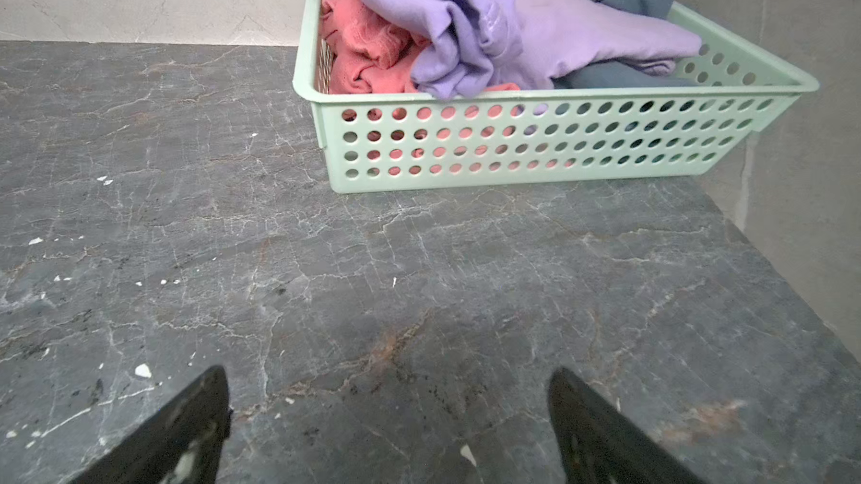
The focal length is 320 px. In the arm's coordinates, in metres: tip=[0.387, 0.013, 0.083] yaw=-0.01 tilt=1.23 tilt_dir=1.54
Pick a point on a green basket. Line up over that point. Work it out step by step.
Green basket: at (548, 142)
Going straight down, the gripper lands at: (379, 433)
Gap right in the image ≈ 0.112 m
Gap up in the image ≈ 0.147 m
Image right, in the arm's axes = (cos(yaw), sin(yaw)) = (cos(-0.01), sin(-0.01)) = (1.000, -0.010)
Image up, in the arm's axes = (-sin(yaw), cos(yaw)) = (0.010, 1.000)
Move = gap right · image right + gap up · image up = 0.112 · (1.000, -0.010) + 0.147 · (0.010, 1.000) = (0.113, 0.146) m
Goal = tip + move = (0.387, 0.013) + (0.113, 0.146) = (0.500, 0.159) m
Distance to move = √(0.113² + 0.146²) = 0.185 m
Lined up already (within 0.02 m)? 0.185 ≥ 0.02, so no
